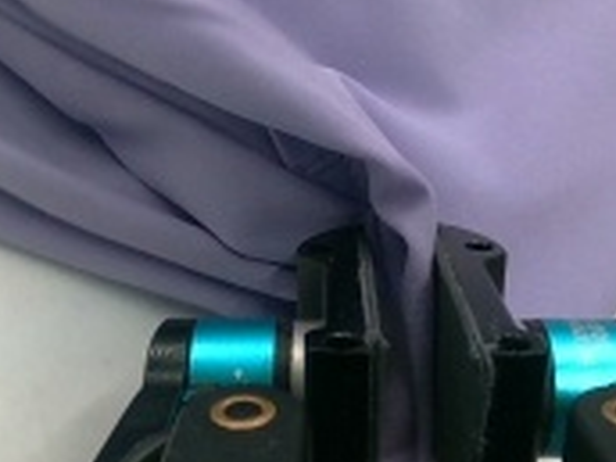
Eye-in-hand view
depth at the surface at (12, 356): 0.106 meters
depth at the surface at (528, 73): 0.135 meters
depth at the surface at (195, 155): 0.100 meters
